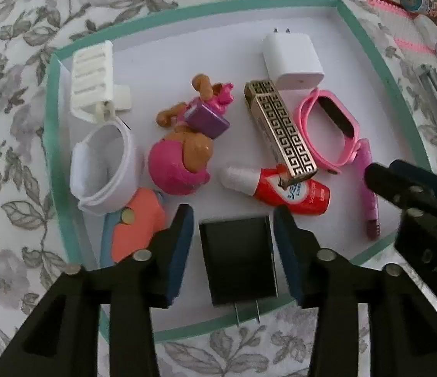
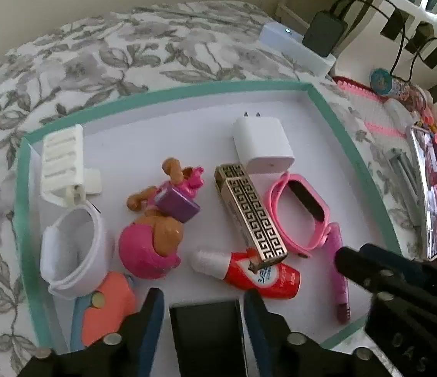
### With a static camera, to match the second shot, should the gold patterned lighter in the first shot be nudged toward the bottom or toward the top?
toward the bottom

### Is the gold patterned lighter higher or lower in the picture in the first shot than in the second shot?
higher

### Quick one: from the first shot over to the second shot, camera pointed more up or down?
up

